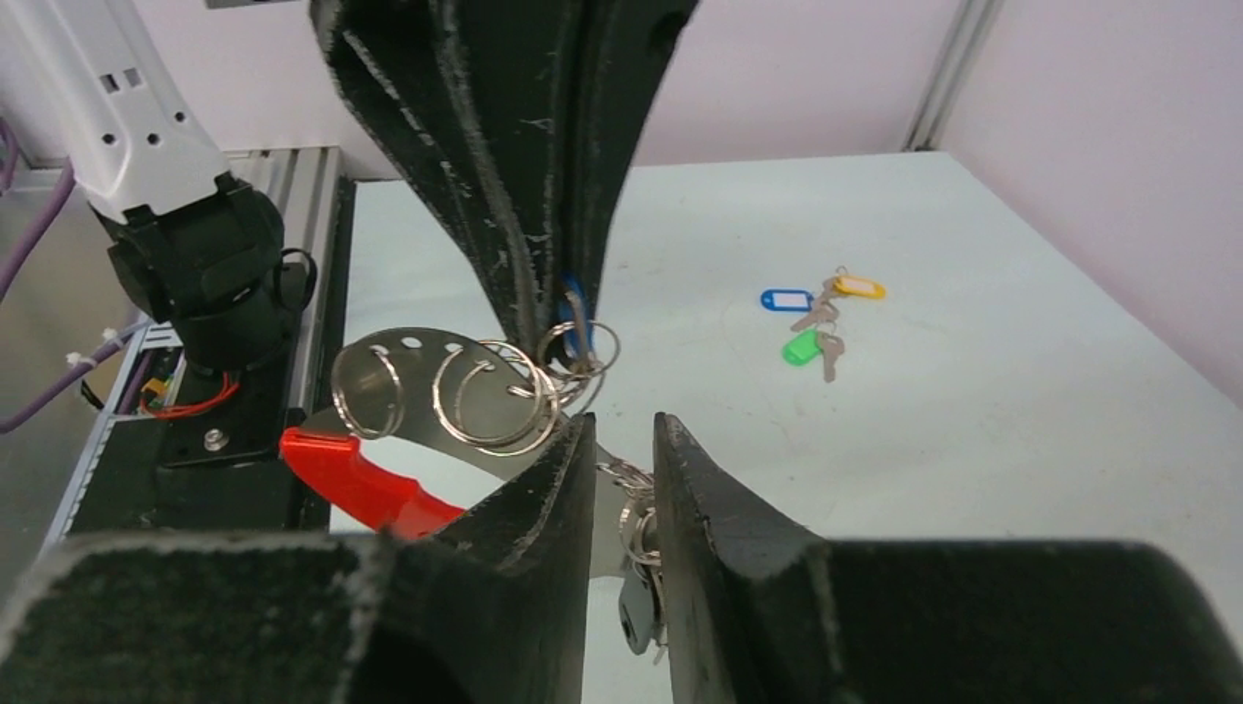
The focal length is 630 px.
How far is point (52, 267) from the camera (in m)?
0.522
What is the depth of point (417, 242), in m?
0.582
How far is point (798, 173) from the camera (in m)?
0.724
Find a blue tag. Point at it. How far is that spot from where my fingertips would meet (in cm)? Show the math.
Where the fingertips would meet: pixel (624, 427), depth: about 14.9 cm
Blue tag: pixel (779, 299), depth: about 56.2 cm
Forward = object depth - fingertip depth = 56.2 - 14.9 = 41.3 cm
Right of the fingertips: about 13.6 cm
Down from the fingertips: about -6.6 cm
Total distance = sqrt(forward^2 + right^2 + down^2) = sqrt(41.3^2 + 13.6^2 + (-6.6)^2) = 44.0 cm
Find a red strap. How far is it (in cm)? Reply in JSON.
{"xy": [330, 455], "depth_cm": 16.4}
